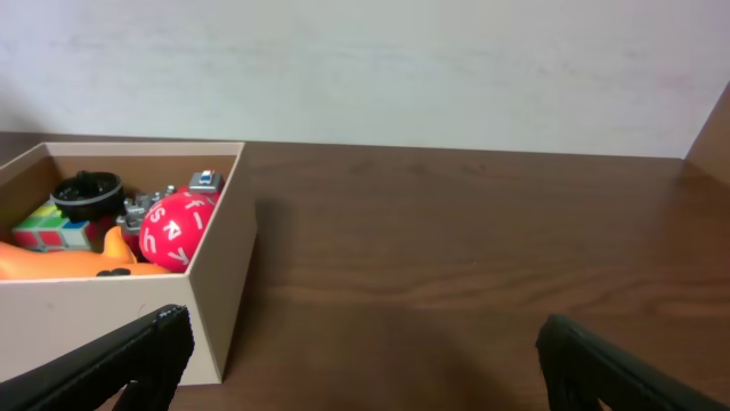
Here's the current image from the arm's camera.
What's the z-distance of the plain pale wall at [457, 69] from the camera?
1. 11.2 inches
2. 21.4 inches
2
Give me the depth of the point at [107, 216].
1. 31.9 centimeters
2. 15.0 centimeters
1
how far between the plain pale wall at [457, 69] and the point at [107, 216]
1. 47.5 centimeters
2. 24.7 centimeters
1
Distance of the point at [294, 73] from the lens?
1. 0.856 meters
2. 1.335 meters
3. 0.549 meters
3
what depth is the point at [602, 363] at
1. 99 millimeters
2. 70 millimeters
2
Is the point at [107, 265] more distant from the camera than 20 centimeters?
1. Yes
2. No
1
